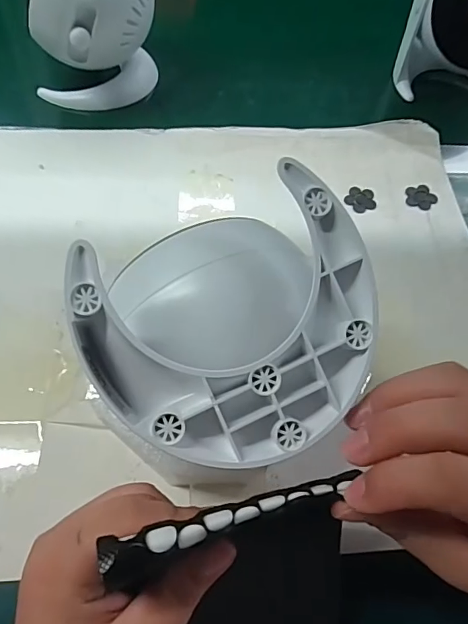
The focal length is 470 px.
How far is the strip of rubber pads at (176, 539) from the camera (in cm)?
16.6
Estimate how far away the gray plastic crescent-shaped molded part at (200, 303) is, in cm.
20.6
